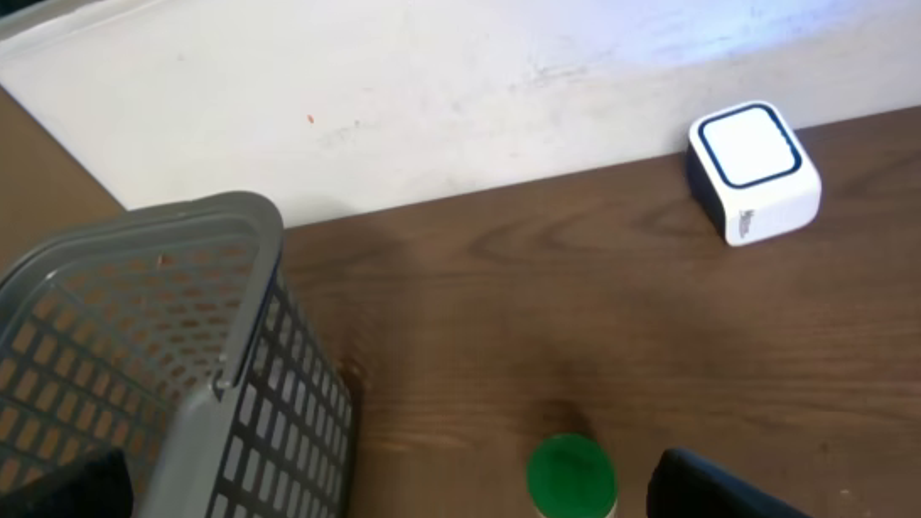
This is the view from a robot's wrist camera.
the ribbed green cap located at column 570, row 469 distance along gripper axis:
9 inches
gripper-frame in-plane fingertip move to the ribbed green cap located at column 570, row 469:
right by 6 inches, down by 9 inches
